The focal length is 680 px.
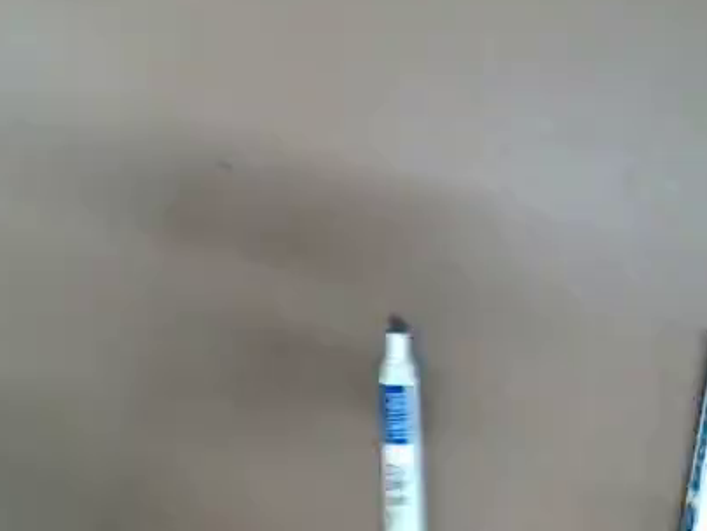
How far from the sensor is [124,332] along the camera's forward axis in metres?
0.330

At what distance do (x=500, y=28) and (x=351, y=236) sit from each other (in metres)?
0.109

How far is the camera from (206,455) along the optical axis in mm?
331

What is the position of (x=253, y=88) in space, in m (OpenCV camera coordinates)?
(-0.045, -0.079, 0.311)

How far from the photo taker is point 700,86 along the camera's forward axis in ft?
0.940

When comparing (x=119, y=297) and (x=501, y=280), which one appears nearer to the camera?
(x=501, y=280)

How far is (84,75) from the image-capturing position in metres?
0.321

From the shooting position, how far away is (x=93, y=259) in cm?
32.9

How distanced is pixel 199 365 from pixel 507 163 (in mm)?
172

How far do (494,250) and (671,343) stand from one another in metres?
0.088

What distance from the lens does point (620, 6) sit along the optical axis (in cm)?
28.8

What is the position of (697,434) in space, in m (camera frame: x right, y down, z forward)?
(0.153, 0.075, 0.297)

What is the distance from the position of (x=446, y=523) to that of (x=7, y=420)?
0.230 metres

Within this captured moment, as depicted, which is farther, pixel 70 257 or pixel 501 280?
pixel 70 257

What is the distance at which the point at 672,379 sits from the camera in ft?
0.978

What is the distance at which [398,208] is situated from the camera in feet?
1.008

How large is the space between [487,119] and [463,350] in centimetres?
10.3

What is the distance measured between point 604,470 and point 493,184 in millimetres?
141

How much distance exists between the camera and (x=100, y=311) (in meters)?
0.331

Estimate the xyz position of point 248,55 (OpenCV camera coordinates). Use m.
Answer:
(-0.047, -0.094, 0.310)

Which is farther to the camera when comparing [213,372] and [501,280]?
[213,372]
